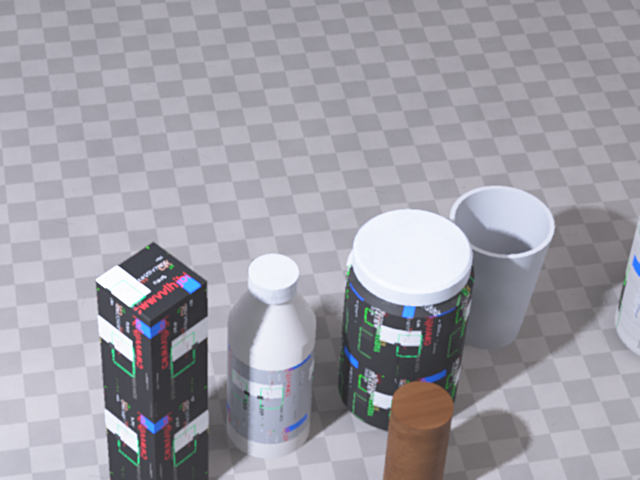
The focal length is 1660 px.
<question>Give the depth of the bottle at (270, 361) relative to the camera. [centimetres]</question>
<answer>102 cm</answer>
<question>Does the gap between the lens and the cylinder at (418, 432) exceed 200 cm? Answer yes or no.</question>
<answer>no</answer>
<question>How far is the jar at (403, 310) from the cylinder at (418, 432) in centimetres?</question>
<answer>8 cm</answer>
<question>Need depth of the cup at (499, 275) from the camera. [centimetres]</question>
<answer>110 cm</answer>
